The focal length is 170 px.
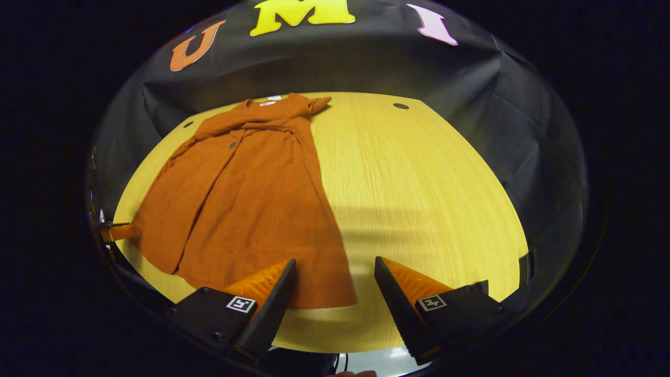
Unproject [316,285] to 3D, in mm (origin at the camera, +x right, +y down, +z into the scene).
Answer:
(-20, 108, 149)

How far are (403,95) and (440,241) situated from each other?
2.166 feet

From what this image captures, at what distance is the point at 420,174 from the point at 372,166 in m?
0.09

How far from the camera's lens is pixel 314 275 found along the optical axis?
0.16 metres

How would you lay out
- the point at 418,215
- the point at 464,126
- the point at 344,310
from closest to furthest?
1. the point at 344,310
2. the point at 418,215
3. the point at 464,126

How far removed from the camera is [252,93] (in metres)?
0.52

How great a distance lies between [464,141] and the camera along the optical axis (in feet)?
1.14

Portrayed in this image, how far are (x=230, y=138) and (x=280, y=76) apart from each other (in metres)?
0.38

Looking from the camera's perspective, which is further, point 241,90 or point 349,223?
point 241,90

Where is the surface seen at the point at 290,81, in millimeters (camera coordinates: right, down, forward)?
(-175, -485, 494)

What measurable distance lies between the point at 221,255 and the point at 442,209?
30.7 cm

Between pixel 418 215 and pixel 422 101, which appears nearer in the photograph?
pixel 418 215

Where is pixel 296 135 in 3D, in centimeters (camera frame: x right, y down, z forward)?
(-8.0, -13.1, 31.2)

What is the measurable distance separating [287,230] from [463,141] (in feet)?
1.62

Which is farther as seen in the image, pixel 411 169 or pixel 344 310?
pixel 411 169

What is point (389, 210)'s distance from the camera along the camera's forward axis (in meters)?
0.21

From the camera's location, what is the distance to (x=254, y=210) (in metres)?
0.20

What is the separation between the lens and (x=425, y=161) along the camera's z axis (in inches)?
10.98

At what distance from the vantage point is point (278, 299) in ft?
0.28

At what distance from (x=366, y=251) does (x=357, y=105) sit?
470mm

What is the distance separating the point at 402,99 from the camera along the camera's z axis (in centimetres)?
52.8

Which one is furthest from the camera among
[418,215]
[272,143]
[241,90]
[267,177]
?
[241,90]

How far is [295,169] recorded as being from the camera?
257 mm
